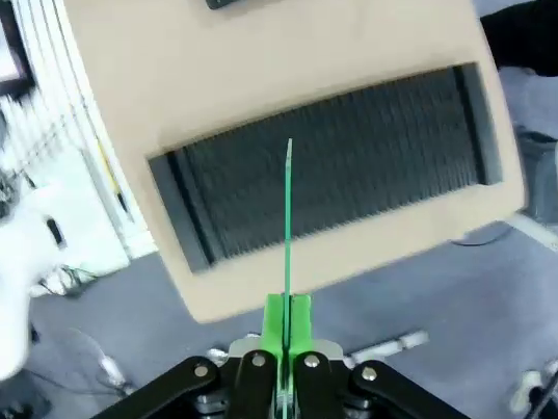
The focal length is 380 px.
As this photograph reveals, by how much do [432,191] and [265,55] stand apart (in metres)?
0.308

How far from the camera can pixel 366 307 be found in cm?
155.6

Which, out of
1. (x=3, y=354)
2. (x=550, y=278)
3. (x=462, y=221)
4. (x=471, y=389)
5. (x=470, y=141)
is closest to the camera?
(x=3, y=354)

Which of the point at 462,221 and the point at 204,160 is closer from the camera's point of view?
the point at 204,160

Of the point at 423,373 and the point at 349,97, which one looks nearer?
the point at 349,97

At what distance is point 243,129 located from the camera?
0.493m

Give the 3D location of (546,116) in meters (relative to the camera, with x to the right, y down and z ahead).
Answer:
(1.200, -0.422, 1.332)

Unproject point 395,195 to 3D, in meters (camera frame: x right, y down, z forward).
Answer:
(0.166, -0.020, 0.513)

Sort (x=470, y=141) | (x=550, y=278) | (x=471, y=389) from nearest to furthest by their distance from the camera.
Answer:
(x=470, y=141) < (x=550, y=278) < (x=471, y=389)

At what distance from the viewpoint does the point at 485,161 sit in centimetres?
47.8

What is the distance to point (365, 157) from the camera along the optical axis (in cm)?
50.2

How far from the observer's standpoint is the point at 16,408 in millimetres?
1616

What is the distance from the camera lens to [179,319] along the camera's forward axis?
159.1 centimetres

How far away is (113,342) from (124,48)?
61.98 inches

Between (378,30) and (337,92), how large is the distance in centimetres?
11.2

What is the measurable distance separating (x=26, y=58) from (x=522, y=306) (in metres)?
2.142

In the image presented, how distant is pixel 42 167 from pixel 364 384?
0.773 metres

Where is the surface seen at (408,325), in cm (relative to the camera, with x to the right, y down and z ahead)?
(59.6, 53.2, 157.9)

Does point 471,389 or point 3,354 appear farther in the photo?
point 471,389

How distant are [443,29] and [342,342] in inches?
56.14

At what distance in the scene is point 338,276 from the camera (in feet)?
1.850

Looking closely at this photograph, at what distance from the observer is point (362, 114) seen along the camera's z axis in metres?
0.488

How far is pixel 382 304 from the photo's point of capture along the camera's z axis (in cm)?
155.4
